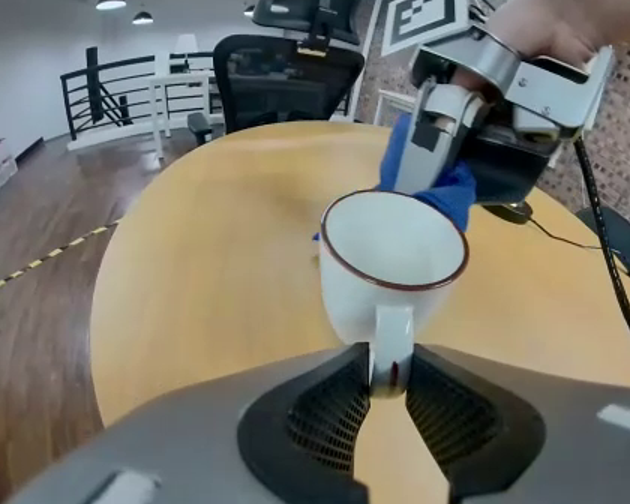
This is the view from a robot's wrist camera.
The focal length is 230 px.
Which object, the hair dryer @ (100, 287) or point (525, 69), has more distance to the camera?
This photo doesn't show any hair dryer.

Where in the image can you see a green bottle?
I can't spot any green bottle.

what is distance of the round wooden table @ (200, 249) to the camera
I need it in m.
approximately 0.231 m

